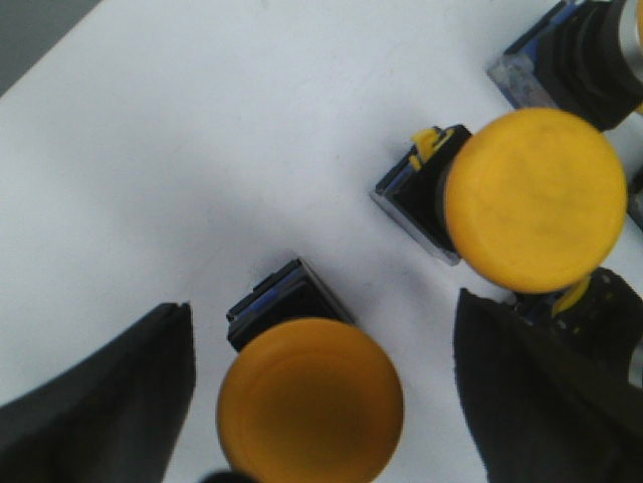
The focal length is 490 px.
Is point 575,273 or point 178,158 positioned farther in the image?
point 178,158

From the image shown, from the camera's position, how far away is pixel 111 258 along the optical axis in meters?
0.17

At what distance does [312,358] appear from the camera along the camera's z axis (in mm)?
98

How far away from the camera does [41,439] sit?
2.45 inches

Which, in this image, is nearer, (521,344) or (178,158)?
(521,344)

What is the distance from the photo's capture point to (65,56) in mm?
162

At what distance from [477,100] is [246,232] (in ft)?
0.31

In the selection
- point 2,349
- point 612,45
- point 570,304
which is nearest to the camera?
point 612,45

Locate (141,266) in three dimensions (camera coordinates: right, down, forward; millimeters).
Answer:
(-62, 16, 168)

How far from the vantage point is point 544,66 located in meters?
0.15

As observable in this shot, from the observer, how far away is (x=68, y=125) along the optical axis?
0.534 ft

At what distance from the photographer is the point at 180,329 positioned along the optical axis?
0.11 metres

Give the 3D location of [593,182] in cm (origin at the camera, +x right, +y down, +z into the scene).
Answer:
(5.6, -0.7, 10.2)

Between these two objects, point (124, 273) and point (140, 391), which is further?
point (124, 273)

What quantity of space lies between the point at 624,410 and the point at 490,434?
0.116 ft

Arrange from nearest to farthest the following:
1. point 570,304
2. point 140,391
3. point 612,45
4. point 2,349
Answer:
point 140,391
point 612,45
point 570,304
point 2,349

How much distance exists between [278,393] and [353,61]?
0.384 ft

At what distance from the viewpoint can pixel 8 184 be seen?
0.531 feet

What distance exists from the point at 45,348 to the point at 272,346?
10.8cm

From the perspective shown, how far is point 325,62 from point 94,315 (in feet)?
0.38

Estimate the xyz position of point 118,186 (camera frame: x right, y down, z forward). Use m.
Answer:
(-0.068, -0.011, 0.165)

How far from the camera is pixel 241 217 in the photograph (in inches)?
6.71

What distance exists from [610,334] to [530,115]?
0.241ft
